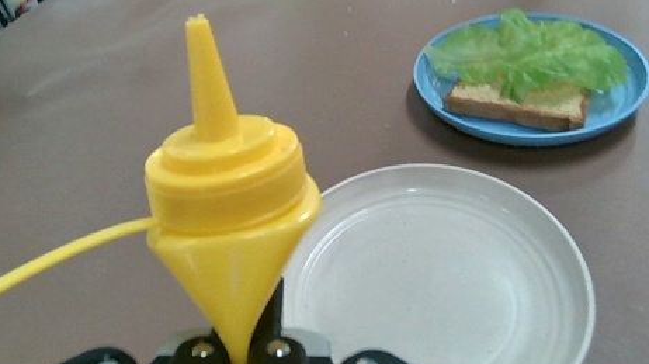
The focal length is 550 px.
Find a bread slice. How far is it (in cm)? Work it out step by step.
Pixel: (559, 106)
Opposite edges: (444, 103), (587, 107)
Size in pixels = √((587 − 444)² + (107 − 103)²) = 143 px
True size ≈ 11.5 cm
Depth = focal length × true size / size in pixels = 550 × 11.5 / 143 = 44.2 cm
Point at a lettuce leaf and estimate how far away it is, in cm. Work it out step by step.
Pixel: (524, 52)
Opposite edges: (444, 39), (625, 79)
Size in pixels = √((625 − 444)² + (79 − 39)²) = 185 px
True size ≈ 15.8 cm
Depth = focal length × true size / size in pixels = 550 × 15.8 / 185 = 47.0 cm
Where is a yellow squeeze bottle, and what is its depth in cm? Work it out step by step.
Pixel: (235, 197)
Opposite edges: (153, 212), (292, 251)
Size in pixels = √((292 − 153)² + (251 − 212)²) = 144 px
True size ≈ 3.3 cm
Depth = focal length × true size / size in pixels = 550 × 3.3 / 144 = 12.6 cm
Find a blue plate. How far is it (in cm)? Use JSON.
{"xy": [613, 106], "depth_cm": 44.0}
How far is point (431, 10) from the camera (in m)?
0.661
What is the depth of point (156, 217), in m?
0.124
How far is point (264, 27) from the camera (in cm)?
70.1
